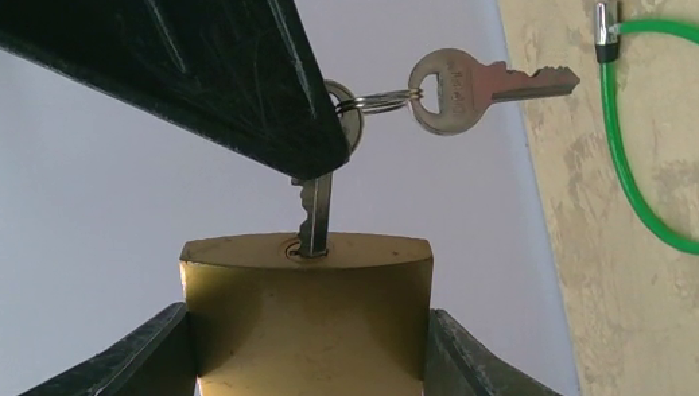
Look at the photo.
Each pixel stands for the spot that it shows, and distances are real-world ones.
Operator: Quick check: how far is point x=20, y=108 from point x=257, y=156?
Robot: The distance is about 692 millimeters.
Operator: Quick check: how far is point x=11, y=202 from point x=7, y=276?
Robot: The distance is about 88 millimeters.
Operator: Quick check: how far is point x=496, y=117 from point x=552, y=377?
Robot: The distance is about 374 millimeters.
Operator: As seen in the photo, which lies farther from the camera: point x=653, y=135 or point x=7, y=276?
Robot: Point x=7, y=276 is deeper.
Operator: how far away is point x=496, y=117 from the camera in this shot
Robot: Close to 822 millimeters.
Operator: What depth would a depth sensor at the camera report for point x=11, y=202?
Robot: Close to 680 millimeters.
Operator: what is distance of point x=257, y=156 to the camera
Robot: The camera is 118 millimeters from point x=257, y=156.
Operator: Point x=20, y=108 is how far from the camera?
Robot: About 690 millimeters.
